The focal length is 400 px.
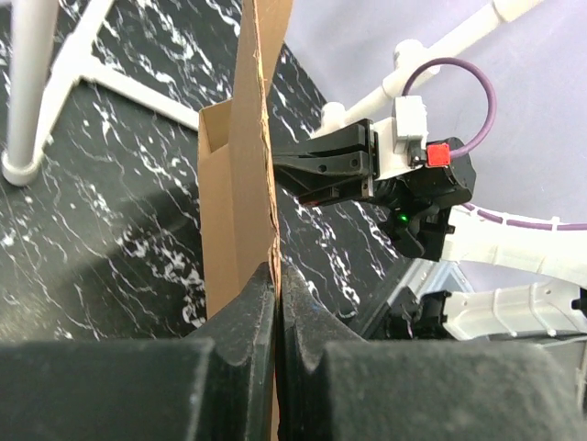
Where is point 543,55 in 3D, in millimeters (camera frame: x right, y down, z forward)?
(394, -260, 630)

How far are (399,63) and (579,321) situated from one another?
0.389 m

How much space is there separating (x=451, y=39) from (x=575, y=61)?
293 mm

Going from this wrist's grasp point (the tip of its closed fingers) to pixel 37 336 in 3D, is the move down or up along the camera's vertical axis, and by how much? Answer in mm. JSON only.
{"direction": "down", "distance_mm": 113}

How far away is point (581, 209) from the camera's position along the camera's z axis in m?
0.717

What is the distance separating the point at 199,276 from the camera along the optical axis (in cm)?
57.4

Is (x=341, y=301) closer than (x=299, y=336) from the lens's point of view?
No

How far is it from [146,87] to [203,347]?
0.634m

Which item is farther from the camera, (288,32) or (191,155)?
(288,32)

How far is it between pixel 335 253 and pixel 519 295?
30.6cm

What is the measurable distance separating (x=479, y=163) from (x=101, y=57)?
698 mm

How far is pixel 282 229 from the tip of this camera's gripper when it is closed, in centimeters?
54.0

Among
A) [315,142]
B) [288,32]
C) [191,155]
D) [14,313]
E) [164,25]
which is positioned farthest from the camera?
[288,32]

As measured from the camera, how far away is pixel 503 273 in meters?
0.892

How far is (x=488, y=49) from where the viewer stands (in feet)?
2.199

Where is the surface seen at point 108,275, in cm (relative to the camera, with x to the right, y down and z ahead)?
(-23.9, 7.1, 50.4)

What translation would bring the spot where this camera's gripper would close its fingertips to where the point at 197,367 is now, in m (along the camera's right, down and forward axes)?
(-0.003, -0.006, -0.113)

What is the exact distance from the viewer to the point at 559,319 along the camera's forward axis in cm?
51.1

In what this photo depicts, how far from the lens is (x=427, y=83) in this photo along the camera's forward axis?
2.483 ft

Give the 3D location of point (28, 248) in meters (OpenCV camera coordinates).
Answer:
(-0.316, 0.033, 0.461)

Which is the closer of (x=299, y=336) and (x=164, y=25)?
(x=299, y=336)

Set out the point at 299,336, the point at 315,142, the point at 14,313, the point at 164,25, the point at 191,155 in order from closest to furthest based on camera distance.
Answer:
the point at 299,336, the point at 315,142, the point at 14,313, the point at 191,155, the point at 164,25

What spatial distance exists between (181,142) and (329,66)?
41.1cm

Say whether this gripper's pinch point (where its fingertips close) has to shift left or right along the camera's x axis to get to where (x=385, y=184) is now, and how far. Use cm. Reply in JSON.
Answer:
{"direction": "right", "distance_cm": 10.7}

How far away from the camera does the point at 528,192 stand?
758 mm

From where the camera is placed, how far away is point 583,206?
2.340 feet

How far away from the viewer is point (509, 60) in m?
0.660
